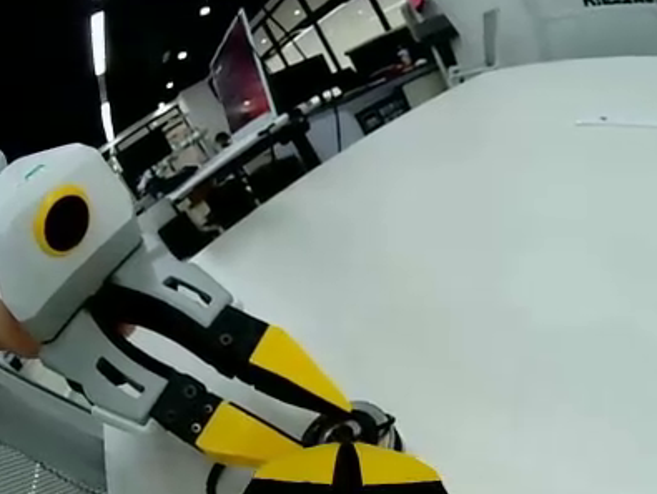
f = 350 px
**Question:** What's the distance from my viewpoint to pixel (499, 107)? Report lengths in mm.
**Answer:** 505

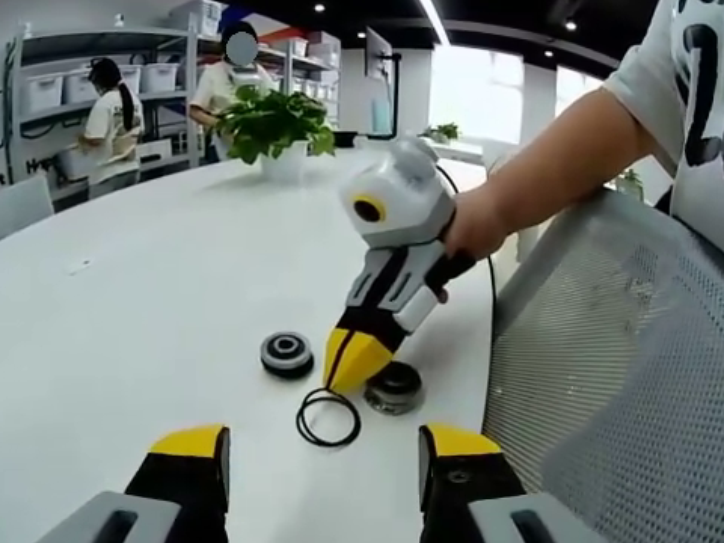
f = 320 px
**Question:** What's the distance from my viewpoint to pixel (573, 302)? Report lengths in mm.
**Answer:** 261

